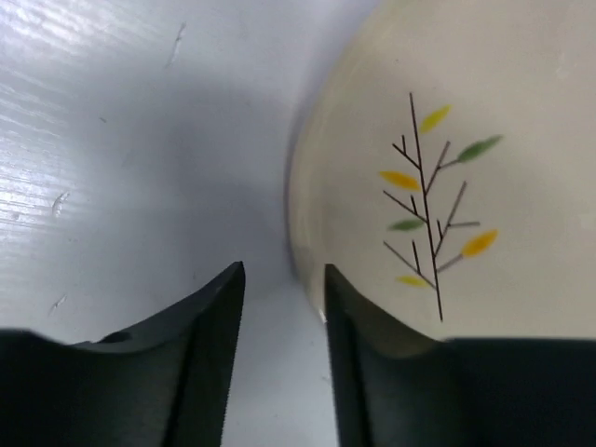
Which is the closer of the two, pixel 377,152 or pixel 317,419?
pixel 377,152

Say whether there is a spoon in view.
No, there is no spoon in view.

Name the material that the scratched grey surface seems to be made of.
Shiny metal

How far does the camera sit from the thin dark sprig at 427,214? No need to be exact.
17 centimeters

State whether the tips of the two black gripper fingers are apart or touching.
The tips of the gripper fingers are apart.

